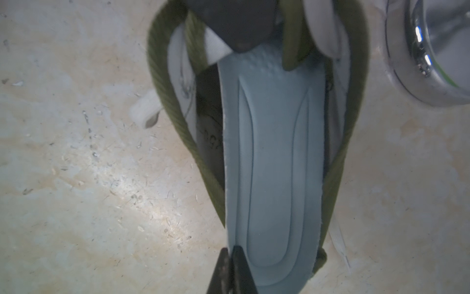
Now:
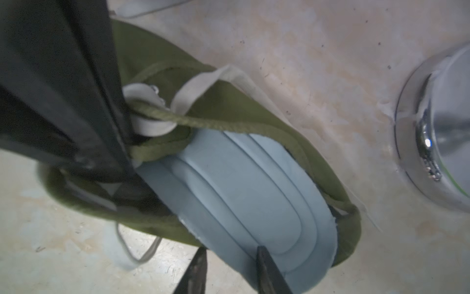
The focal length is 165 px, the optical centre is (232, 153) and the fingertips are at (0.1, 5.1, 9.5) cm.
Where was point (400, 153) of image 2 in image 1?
[389, 51]
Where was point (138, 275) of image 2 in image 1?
[137, 203]
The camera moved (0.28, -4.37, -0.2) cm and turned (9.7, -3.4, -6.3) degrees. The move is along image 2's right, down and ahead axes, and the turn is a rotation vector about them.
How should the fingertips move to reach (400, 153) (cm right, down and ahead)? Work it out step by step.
Match in image 1: (389, 51)
Lens distortion: small, but non-square pixels can throw off triangulation
Depth ~ 15.4 cm
Right of the camera = (x - centre x) * depth / focal length = (400 - 232) * 15.4 / 165 = 15.7 cm
Down from the camera = (y - centre y) * depth / focal length = (153 - 153) * 15.4 / 165 = 0.0 cm
Offset = (right, down, depth) - fingertips = (15.7, 0.0, 15.4) - (0.1, 5.1, 9.5) = (15.6, -5.1, 5.9) cm
Would the fingertips close on that exact spot? no
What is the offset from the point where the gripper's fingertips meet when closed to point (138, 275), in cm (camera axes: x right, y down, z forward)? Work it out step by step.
Match in image 1: (137, 203)
Lens distortion: small, but non-square pixels can throw off triangulation
Depth ~ 14.5 cm
Right of the camera ~ -8.3 cm
Down from the camera ~ 9.9 cm
Offset = (right, down, depth) - fingertips = (-8.3, 9.9, 14.5) - (0.1, 5.1, 9.5) = (-8.4, 4.8, 5.0) cm
Would the fingertips close on that exact spot? no
